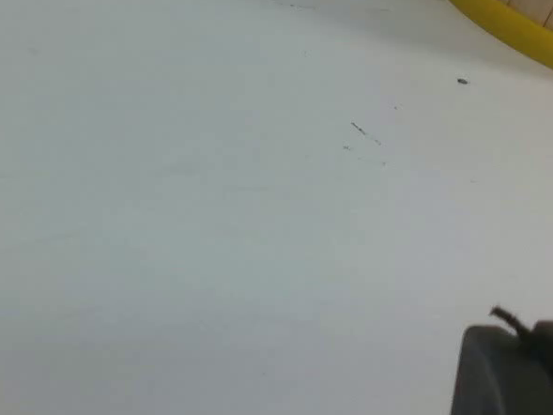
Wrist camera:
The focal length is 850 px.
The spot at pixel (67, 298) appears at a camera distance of 241 mm.
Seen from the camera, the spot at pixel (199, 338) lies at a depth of 243 mm.
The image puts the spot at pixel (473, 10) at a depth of 393 mm.
